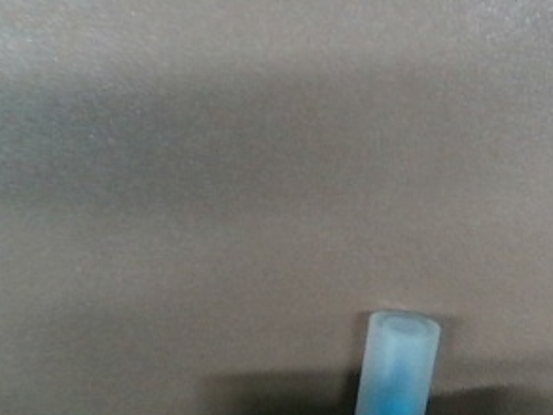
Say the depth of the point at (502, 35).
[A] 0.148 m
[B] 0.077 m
[A]
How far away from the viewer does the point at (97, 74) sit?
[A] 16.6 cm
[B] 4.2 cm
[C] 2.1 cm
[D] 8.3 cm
[A]
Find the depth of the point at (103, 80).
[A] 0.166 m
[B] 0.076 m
[A]
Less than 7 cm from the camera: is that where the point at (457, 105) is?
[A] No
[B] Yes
[A]
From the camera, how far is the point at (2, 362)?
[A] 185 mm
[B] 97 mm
[A]
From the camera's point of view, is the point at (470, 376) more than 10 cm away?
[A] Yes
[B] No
[A]
